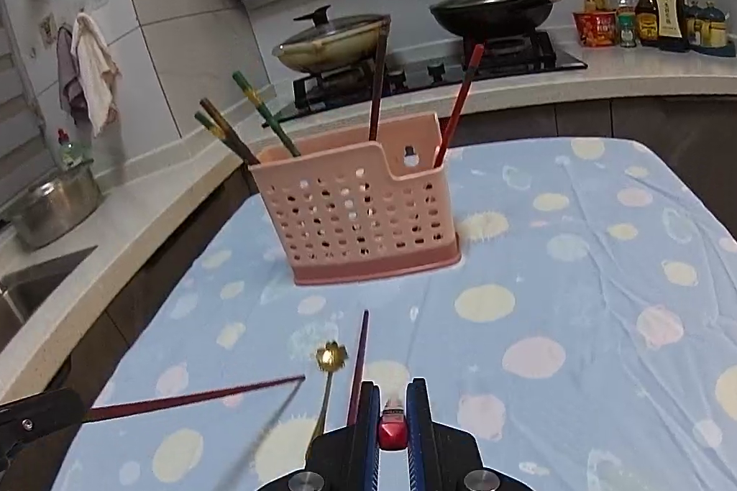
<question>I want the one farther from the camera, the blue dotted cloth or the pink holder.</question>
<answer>the pink holder</answer>
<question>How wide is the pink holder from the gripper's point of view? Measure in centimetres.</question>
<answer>18.0 cm</answer>
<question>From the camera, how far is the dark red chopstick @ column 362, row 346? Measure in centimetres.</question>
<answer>38.3 cm</answer>
